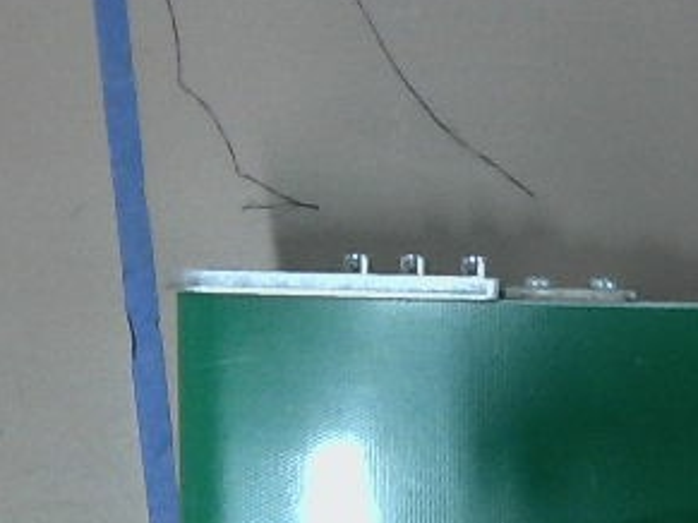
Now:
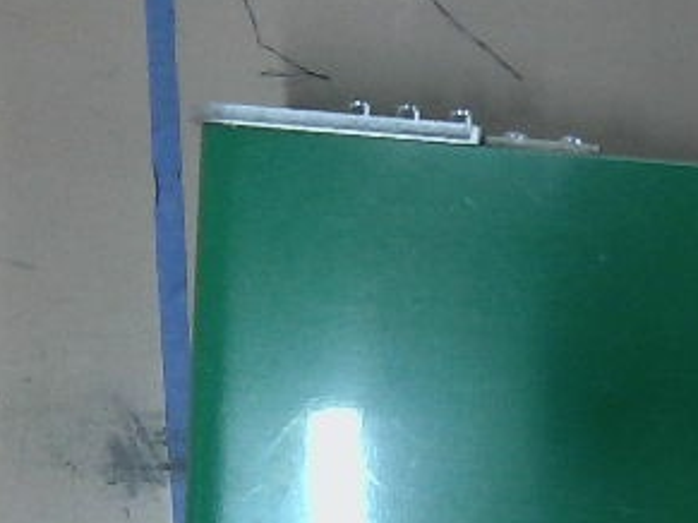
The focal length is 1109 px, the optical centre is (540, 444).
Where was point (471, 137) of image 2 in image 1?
[487, 292]
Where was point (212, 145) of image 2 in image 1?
[189, 317]
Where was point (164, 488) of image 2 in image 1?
out of view
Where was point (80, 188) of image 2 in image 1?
[48, 343]
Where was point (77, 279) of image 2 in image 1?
[51, 443]
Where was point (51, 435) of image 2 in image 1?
out of view
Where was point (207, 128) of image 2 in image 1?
[183, 298]
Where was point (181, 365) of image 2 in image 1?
out of view
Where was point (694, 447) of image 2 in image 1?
out of view
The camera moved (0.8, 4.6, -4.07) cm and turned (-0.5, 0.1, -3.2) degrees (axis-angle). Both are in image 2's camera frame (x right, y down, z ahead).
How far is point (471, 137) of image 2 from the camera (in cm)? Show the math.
Same point in image 1: (487, 292)
Lens distortion: small
Corrected for the turn = (487, 292) rotated by (0.5, -0.1, 3.2) degrees = (494, 279)
Parallax in y = 279 - 137 = 142 px
Pixels from centre = 279 - 444 = -165 px
Depth = (focal length × move down - pixels from centre × move ahead) / parallax = (1109 × 4.6 - (-165) × (-4.07)) / 142 = (5101.4 - 671.55) / 142 = 4429.85 / 142 = 31.2 cm
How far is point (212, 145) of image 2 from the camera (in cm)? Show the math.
Same point in image 1: (189, 317)
Lens distortion: small
Corrected for the turn = (189, 317) rotated by (0.5, -0.1, 3.2) degrees = (194, 288)
Parallax in y = 288 - 145 = 143 px
Pixels from centre = 288 - 444 = -156 px
Depth = (focal length × move down - pixels from centre × move ahead) / parallax = (1109 × 4.6 - (-156) × (-4.07)) / 143 = (5101.4 - 634.92) / 143 = 4466.48 / 143 = 31.2 cm
